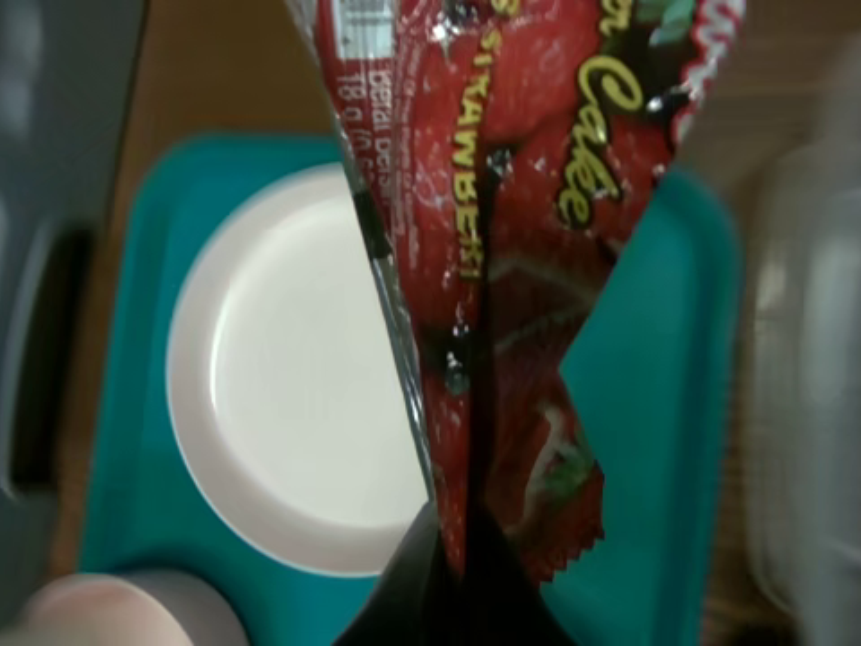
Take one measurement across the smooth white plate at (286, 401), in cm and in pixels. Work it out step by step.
True span ≈ 17.4 cm
Edge pixels: (239, 211), (327, 574)
Span in pixels = √((327 − 239)² + (574 − 211)²) = 374 px
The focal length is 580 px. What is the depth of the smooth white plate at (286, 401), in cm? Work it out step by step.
Depth = focal length × true span ÷ span in pixels = 580 × 17.4 ÷ 374 = 27.0 cm
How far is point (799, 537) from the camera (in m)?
0.229
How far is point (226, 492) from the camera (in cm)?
27.9
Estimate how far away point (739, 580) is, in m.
0.234
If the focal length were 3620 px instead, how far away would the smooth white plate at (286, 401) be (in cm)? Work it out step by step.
Depth = focal length × true span ÷ span in pixels = 3620 × 17.4 ÷ 374 = 168.4 cm
